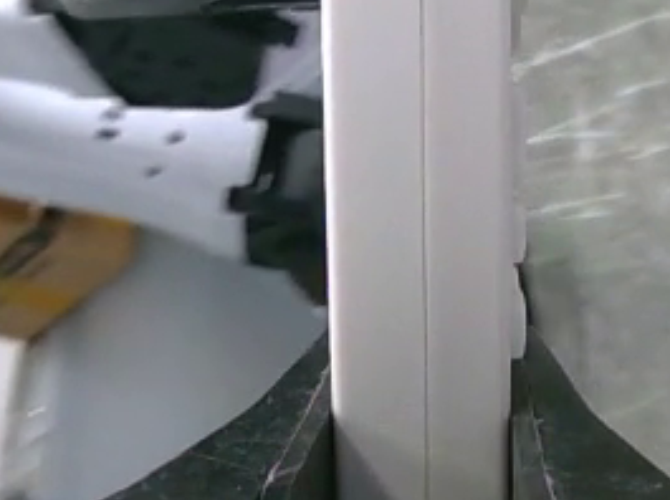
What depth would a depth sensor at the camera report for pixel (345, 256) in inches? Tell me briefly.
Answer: Somewhere near 4.0 in.
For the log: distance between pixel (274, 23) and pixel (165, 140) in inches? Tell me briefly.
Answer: ~5.7 in
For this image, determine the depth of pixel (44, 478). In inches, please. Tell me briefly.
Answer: I'd say 33.4 in.
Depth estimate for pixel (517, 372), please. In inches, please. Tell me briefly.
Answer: 4.4 in.
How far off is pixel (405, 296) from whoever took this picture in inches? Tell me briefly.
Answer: Depth: 4.0 in.
